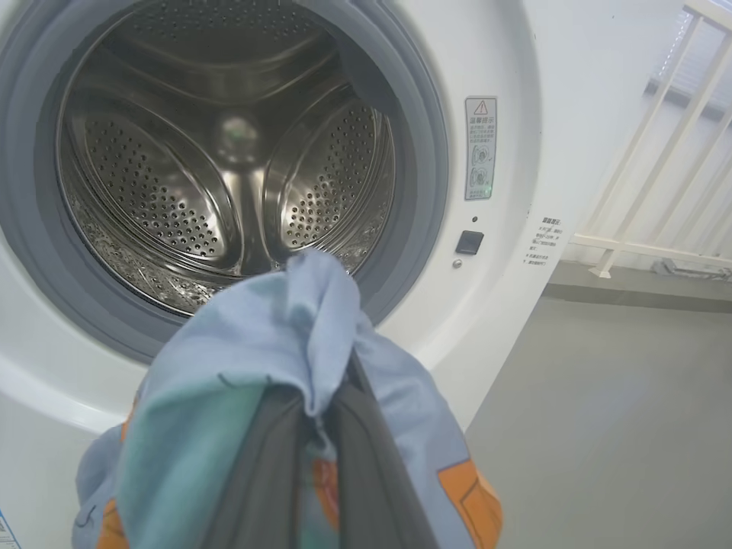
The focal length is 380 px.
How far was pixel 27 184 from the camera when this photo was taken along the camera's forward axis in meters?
0.209

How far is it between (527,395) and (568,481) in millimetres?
210

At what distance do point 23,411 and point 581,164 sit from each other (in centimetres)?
48.9

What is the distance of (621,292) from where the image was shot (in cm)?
141.3

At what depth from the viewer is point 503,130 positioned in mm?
296

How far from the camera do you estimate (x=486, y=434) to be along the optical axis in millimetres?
759

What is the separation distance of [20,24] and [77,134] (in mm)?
111

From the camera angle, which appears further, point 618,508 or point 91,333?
point 618,508

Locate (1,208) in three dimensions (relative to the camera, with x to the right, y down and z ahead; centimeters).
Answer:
(-23.2, -4.2, 20.9)

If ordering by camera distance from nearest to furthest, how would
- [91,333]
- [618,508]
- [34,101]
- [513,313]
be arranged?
[34,101], [91,333], [513,313], [618,508]

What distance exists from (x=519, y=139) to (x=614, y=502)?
71.4 centimetres

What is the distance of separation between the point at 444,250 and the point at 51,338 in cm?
32.7

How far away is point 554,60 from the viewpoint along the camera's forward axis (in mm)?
261

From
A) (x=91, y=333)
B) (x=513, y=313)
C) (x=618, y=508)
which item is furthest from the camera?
(x=618, y=508)

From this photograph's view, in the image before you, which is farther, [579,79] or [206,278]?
[206,278]

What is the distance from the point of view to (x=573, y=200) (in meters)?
0.329

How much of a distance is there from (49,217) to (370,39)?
245mm

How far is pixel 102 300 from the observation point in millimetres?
274

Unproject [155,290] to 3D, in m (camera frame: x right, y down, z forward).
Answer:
(-0.210, 0.016, 0.353)

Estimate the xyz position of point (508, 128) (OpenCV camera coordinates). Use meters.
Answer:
(0.109, -0.113, 0.296)

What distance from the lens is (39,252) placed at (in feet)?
0.754

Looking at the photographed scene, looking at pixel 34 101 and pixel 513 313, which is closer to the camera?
pixel 34 101

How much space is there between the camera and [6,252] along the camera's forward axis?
0.222m
